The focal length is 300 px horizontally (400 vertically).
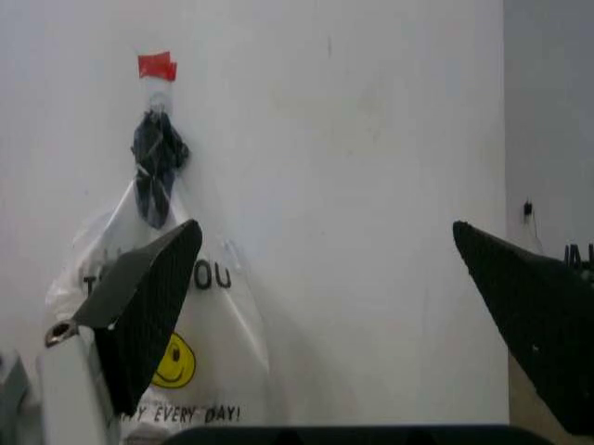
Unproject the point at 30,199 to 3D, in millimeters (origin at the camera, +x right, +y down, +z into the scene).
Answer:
(-417, -27, 473)

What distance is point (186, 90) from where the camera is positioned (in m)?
0.453

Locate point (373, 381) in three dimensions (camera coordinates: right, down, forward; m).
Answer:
(0.118, 0.176, 0.444)

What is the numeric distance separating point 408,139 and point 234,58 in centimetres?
27.1

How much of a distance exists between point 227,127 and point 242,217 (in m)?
0.103

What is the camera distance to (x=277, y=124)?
44.6cm

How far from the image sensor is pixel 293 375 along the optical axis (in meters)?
0.451

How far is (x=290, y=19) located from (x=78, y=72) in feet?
1.090

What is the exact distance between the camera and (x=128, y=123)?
46.0 cm

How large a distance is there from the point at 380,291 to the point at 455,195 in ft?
0.490

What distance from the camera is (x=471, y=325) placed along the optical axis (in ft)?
1.423

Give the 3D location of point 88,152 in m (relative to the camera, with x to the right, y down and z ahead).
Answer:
(-0.319, -0.082, 0.465)

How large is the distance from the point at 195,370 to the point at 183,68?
328mm

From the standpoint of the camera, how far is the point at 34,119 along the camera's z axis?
469mm

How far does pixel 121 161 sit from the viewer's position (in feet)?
1.516

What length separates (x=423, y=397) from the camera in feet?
1.443

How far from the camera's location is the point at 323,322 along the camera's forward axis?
1.466 ft

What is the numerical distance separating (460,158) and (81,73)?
57.8 centimetres
